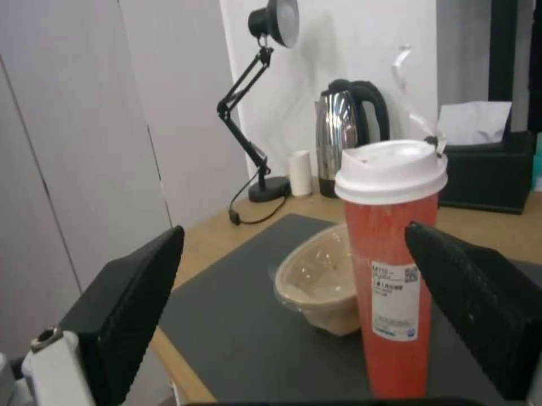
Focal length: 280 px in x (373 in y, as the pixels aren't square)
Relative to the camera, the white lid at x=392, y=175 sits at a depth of 7.9 inches.
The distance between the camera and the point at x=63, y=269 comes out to 43.7 inches.
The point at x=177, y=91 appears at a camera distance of 47.6 inches.
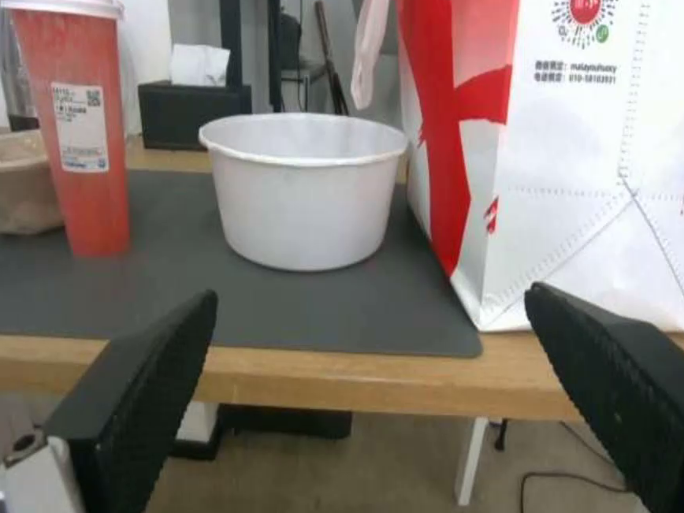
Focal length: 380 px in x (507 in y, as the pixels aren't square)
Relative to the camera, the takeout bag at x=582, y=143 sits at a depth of 11.3 inches.
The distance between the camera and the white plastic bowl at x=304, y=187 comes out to 13.5 inches.
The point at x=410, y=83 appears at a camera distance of 14.9 inches.
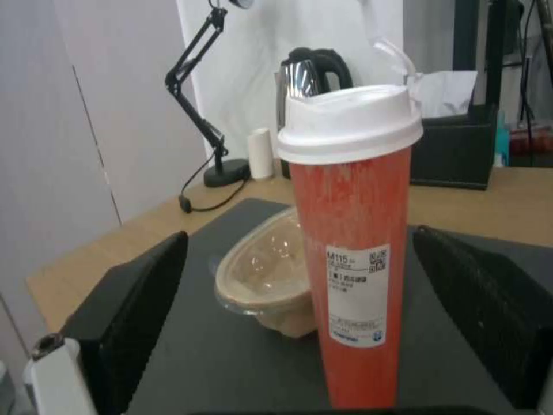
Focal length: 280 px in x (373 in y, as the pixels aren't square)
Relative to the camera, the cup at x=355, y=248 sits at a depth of 6.4 inches.
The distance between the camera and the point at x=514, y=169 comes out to 21.9 inches.
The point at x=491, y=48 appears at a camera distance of 40.7 inches.
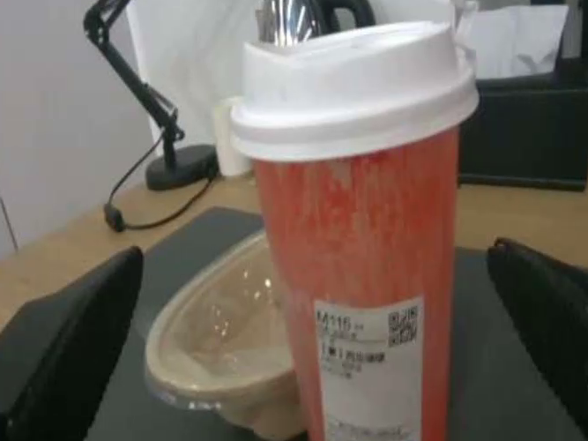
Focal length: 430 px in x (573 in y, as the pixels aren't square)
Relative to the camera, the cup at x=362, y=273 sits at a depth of 5.5 inches.
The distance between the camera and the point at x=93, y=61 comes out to 44.2 inches.
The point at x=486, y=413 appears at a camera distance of 11.0 inches.
